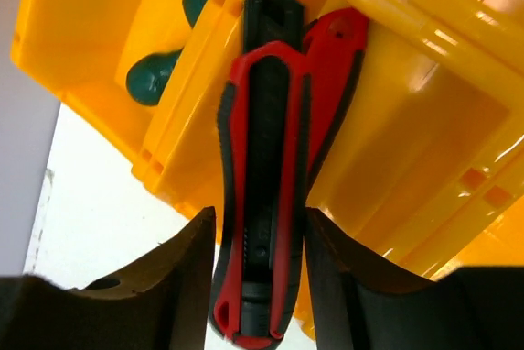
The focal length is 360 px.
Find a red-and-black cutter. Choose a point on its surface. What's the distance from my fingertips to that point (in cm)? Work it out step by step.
Where the fingertips would meet: at (258, 219), depth ≈ 14.9 cm
Red-and-black cutter: at (286, 98), depth ≈ 12.4 cm
Forward = object depth - fingertip depth = 12.4 - 14.9 = -2.5 cm
Right of the fingertips ≈ 1.0 cm
Down from the fingertips ≈ -4.5 cm
Distance = √(forward² + right² + down²) = √((-2.5)² + 1.0² + (-4.5)²) = 5.2 cm
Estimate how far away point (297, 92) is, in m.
0.124
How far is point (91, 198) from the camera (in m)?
0.343
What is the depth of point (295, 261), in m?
0.136
